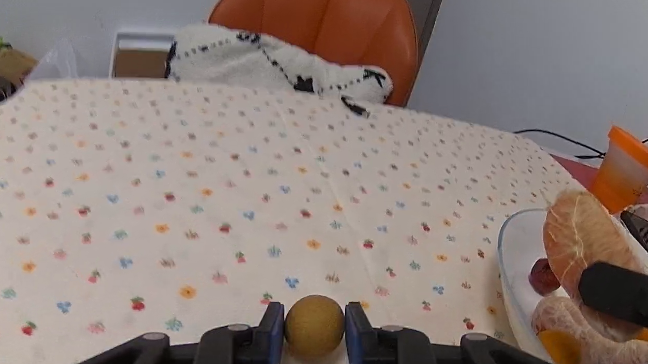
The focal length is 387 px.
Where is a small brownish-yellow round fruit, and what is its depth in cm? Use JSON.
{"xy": [314, 328], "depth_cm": 14.4}
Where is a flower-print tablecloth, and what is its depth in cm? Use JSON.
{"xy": [196, 205], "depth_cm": 22.9}
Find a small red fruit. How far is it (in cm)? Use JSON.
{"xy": [540, 275], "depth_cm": 22.3}
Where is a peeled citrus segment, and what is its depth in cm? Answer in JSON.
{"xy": [579, 236], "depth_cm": 13.3}
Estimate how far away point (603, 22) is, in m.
0.747
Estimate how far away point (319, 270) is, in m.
0.209
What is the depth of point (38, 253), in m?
0.165
